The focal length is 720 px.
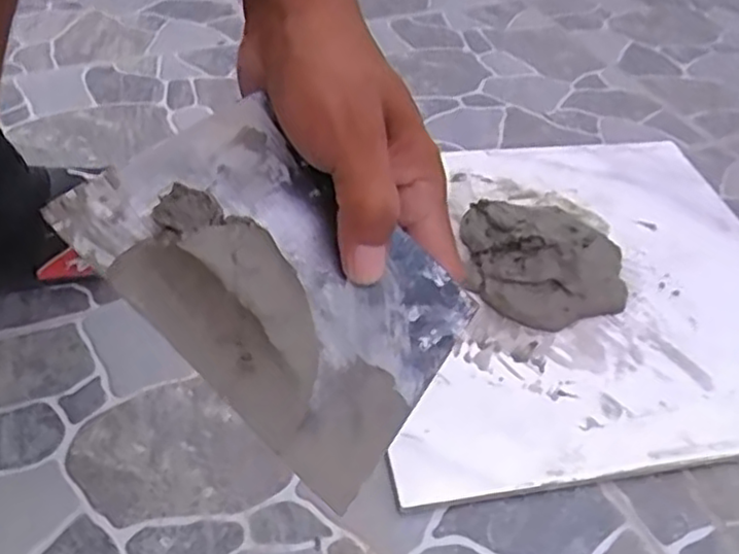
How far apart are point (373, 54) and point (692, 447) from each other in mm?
393

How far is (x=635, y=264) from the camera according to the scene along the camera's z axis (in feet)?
2.074

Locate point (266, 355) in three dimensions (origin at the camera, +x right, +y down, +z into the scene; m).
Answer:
(-0.035, 0.027, 0.243)

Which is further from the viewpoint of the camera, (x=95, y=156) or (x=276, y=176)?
(x=95, y=156)

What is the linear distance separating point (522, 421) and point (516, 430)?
0.011 meters

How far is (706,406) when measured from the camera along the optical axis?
540 mm

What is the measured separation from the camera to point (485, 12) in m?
0.898

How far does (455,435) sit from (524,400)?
0.215 ft

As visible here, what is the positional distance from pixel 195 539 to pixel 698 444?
0.354 m

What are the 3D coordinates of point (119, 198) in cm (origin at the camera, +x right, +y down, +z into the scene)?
(-8.7, -2.7, 25.0)

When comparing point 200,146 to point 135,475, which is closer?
point 200,146

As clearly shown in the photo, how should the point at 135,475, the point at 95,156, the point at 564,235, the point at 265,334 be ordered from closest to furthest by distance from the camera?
the point at 265,334
the point at 135,475
the point at 564,235
the point at 95,156

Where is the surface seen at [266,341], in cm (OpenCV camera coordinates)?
(-3.5, 2.2, 24.2)

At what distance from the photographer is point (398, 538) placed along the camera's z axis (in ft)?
1.501

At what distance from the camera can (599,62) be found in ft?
2.842

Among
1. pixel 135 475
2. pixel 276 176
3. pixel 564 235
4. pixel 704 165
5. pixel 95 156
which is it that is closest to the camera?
pixel 276 176

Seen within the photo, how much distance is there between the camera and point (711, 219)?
69.5 cm

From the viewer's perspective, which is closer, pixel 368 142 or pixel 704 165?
pixel 368 142

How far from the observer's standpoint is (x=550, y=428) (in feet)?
1.676

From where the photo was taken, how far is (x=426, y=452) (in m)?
0.491

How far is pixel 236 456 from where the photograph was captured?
0.491m

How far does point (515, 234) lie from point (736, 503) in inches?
10.07

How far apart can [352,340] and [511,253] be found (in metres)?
0.369
